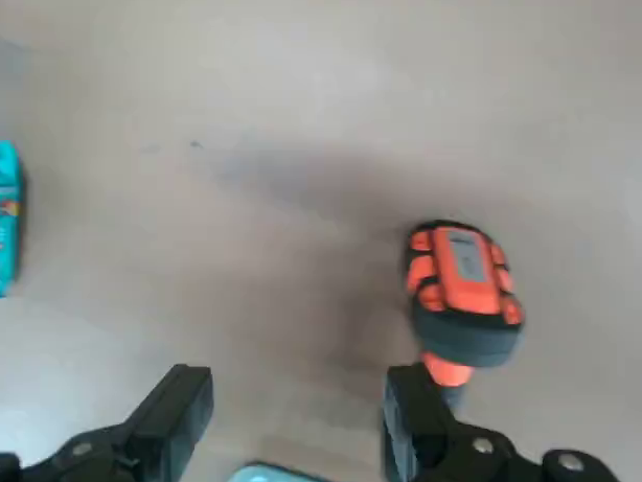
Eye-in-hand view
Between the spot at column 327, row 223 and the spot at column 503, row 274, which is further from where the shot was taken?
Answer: spot at column 327, row 223
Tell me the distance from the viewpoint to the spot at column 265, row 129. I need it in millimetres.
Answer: 299
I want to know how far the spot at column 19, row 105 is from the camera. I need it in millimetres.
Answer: 304
